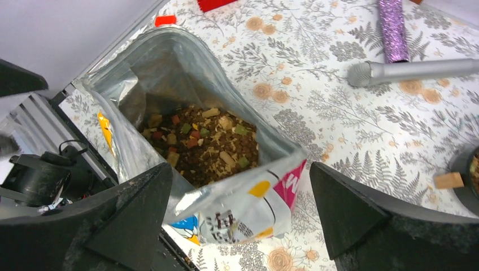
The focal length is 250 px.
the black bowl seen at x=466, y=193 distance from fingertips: 41 centimeters.
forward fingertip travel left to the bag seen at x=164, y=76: 16 centimeters.
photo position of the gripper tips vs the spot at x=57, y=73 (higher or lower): Lower.
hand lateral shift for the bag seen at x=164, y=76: Left: 9 centimeters.
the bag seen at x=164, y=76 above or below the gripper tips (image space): Above.
